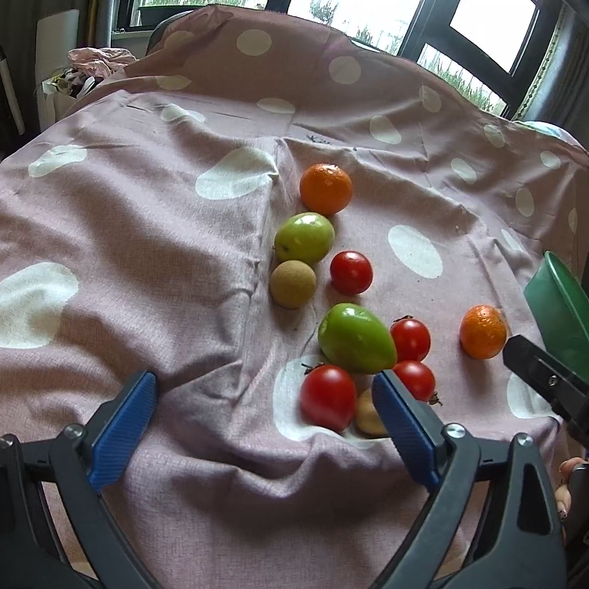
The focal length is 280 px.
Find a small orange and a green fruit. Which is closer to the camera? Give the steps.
Small orange: pixel (326, 187), depth ~ 21.3 cm
Green fruit: pixel (306, 236), depth ~ 16.8 cm
Compare the depths: 16.8 < 21.3
Closer to the camera: green fruit
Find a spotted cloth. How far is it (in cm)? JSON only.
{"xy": [114, 248], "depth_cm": 15.1}
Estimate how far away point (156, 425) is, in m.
0.103
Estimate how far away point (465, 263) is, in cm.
24.8
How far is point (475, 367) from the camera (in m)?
0.171
